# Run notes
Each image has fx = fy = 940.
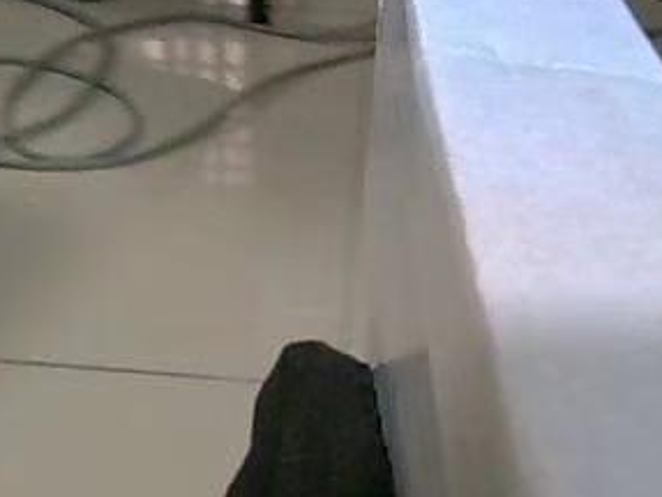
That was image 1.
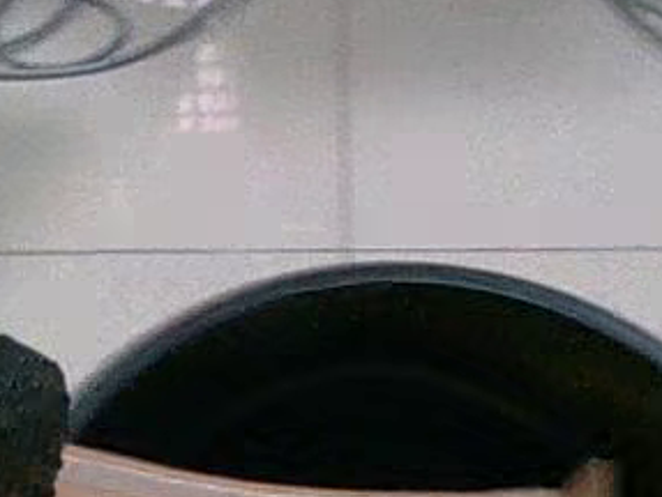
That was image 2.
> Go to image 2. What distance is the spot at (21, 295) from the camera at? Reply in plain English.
Along the camera's viewing axis, the spot at (21, 295) is 68.0 cm out.
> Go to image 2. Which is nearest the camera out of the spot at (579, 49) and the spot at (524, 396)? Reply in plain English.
Between the spot at (579, 49) and the spot at (524, 396), the one closer to the camera is the spot at (524, 396).
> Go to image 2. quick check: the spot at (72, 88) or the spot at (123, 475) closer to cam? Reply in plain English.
Depth-wise, of the spot at (72, 88) and the spot at (123, 475), the nearer is the spot at (123, 475).
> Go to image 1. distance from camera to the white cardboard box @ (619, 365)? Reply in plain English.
Looking through the camera, the white cardboard box @ (619, 365) is about 5.8 cm away.
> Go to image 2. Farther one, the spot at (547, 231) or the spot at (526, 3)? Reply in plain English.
Of the spot at (547, 231) and the spot at (526, 3), the one sitting further away is the spot at (526, 3).
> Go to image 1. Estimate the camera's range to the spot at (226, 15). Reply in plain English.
The camera sees the spot at (226, 15) at a depth of 102.2 cm.
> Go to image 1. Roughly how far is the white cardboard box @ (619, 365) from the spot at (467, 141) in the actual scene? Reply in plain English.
In the real scene, the white cardboard box @ (619, 365) and the spot at (467, 141) are separated by 2.2 cm, point to point.
